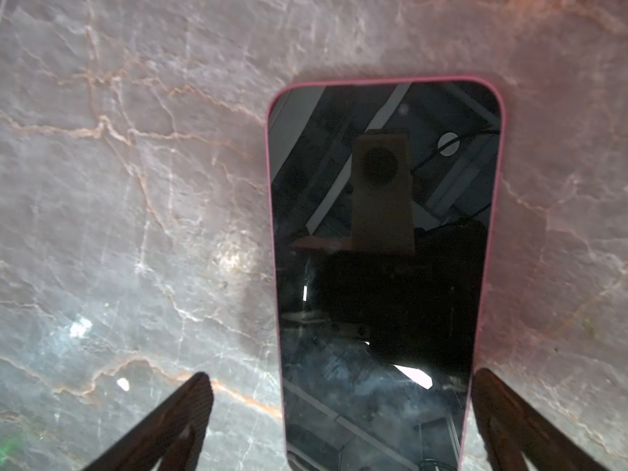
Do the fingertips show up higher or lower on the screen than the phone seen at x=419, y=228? lower
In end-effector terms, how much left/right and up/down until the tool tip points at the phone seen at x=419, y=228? 1.0 inches to the right / 2.0 inches up
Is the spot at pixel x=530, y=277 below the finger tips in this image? no
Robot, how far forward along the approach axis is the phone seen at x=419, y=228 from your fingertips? roughly 0.7 inches
